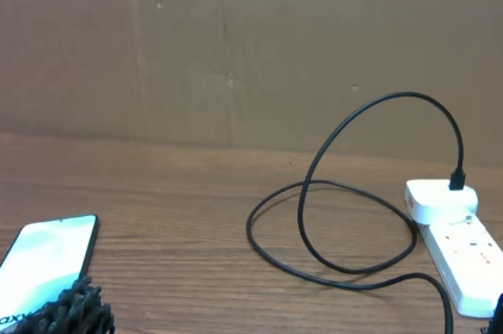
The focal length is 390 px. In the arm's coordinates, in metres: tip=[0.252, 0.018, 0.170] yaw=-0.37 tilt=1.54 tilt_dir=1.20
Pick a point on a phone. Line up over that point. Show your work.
Phone: at (44, 263)
Going straight down, the gripper lands: below the image
Offset right in the image ≈ -0.241 m
Offset up in the image ≈ 0.211 m
Image right, in the arm's axes = (cos(yaw), sin(yaw)) = (cos(-0.37), sin(-0.37)) = (0.932, -0.362)
Image up, in the arm's axes = (-sin(yaw), cos(yaw)) = (0.362, 0.932)
Move = offset right × image right + offset up × image up = -0.241 × (0.932, -0.362) + 0.211 × (0.362, 0.932) = (-0.148, 0.284) m
New position = tip + move = (0.252, 0.018) + (-0.148, 0.284) = (0.104, 0.302) m
Length of the move = √((-0.148)² + 0.284²) = 0.320 m
Already lined up (within 0.02 m)? 0.320 ≥ 0.02, so no
